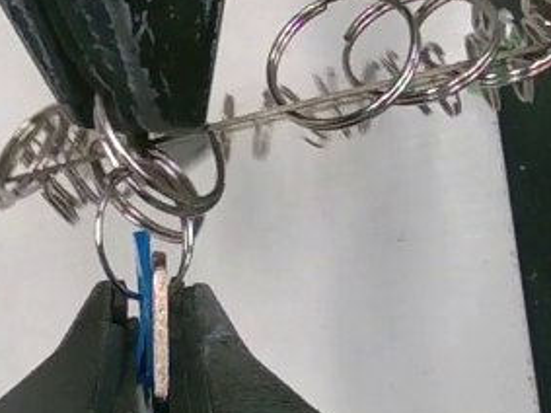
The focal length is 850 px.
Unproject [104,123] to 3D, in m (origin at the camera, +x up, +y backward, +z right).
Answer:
(0.011, -0.114, -0.024)

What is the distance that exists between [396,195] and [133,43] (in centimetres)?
26.9

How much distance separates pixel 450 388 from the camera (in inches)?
14.24

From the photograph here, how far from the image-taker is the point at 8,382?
41.0 centimetres

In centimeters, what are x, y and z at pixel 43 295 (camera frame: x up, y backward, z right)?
(-4.3, -40.2, -11.3)

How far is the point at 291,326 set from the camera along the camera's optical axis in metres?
0.375

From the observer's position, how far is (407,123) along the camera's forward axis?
35.6 cm

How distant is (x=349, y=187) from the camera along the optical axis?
364mm

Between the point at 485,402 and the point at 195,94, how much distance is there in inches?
11.23

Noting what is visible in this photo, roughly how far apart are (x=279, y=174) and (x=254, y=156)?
0.014 meters

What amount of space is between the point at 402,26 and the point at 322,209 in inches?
3.24

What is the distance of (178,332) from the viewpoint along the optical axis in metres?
0.115

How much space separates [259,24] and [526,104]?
0.114m

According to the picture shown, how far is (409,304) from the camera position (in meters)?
0.362

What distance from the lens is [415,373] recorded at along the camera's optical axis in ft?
1.196

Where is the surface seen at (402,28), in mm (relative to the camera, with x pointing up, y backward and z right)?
(73, -353, 50)

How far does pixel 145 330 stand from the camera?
11.5cm
